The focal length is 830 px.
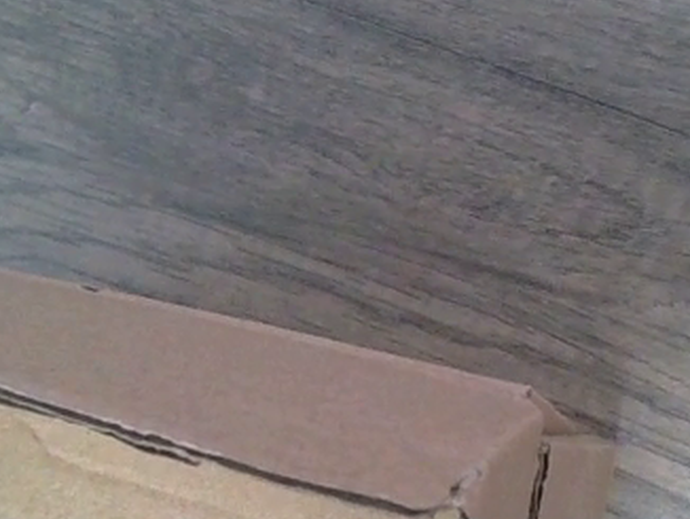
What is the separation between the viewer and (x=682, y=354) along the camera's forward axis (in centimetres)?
18.7

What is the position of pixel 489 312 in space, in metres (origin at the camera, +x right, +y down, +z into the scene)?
(0.037, 0.013, 0.208)

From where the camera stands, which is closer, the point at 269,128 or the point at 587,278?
the point at 587,278

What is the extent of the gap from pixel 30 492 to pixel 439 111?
13.6cm

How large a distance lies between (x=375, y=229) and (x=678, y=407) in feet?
0.298

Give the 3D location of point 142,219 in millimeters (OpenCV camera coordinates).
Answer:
(-58, -11, 254)

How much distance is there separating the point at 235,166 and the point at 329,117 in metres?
0.031

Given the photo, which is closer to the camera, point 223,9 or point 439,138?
point 439,138

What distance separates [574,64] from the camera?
21.0 centimetres

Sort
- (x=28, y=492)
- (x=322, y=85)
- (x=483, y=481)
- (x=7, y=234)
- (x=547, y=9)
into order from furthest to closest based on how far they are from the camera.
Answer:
(x=7, y=234) > (x=322, y=85) > (x=547, y=9) > (x=28, y=492) > (x=483, y=481)

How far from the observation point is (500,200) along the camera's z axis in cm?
21.2

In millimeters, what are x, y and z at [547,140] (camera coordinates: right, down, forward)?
(52, -30, 209)

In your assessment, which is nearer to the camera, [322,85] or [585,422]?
[585,422]

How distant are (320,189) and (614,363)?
3.64 inches

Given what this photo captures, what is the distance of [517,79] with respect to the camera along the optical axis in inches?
8.48

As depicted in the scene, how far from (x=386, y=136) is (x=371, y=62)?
22mm

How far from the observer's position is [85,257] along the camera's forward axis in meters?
0.260

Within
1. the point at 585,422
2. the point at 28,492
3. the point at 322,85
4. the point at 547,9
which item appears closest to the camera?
the point at 28,492

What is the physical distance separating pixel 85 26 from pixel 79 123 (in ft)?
0.100

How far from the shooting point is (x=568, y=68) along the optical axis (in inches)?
8.28

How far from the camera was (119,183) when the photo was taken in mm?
259

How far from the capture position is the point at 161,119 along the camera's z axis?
25.7cm

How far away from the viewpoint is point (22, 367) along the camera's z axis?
0.128m
